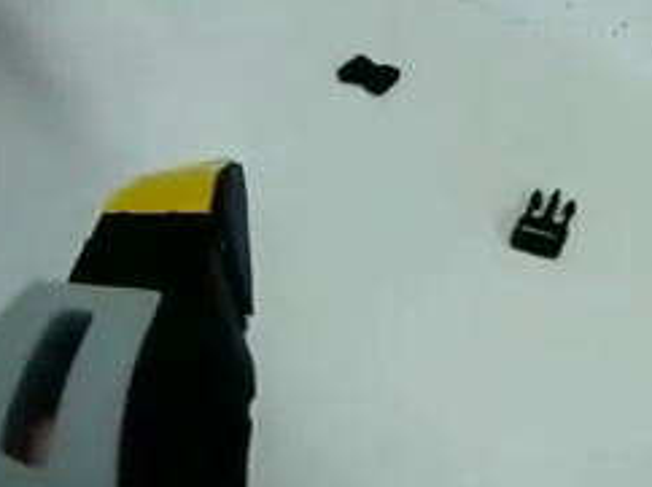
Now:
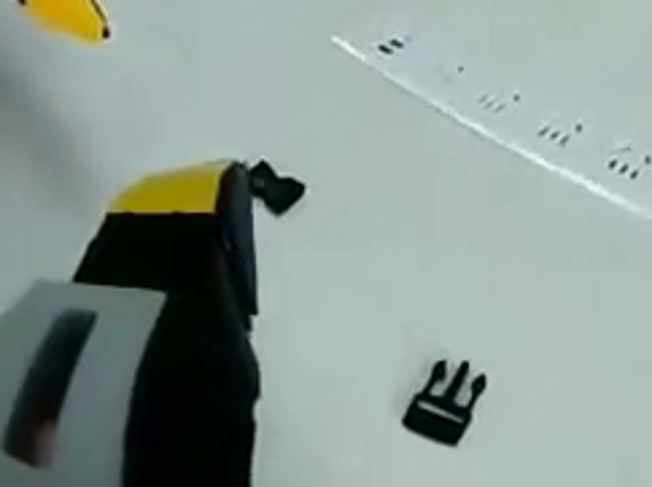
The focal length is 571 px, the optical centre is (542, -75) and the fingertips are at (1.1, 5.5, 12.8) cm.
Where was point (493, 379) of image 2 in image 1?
[581, 203]
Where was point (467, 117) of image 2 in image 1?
[528, 16]
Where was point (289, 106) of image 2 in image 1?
[350, 22]
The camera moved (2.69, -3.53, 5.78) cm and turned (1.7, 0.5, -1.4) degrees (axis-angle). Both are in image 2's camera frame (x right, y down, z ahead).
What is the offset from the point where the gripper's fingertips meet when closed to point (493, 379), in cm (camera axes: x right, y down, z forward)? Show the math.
In image 1: (581, 203)
Lens distortion: too large to triangulate
Estimated depth ≈ 14.7 cm
Right of the camera ≈ -1.7 cm
Down from the camera ≈ 15.4 cm
Offset = (right, down, depth) - fingertips = (-1.7, 15.4, 14.7) - (1.1, 5.5, 12.8) = (-2.8, 9.9, 1.9) cm
Between the fingers? no
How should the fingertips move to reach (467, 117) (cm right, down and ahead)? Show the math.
In image 1: (528, 16)
Lens distortion: too large to triangulate
Estimated depth ≈ 29.3 cm
Right of the camera ≈ -4.1 cm
Down from the camera ≈ 10.3 cm
Offset = (right, down, depth) - fingertips = (-4.1, 10.3, 29.3) - (1.1, 5.5, 12.8) = (-5.2, 4.8, 16.5) cm
Between the fingers? no
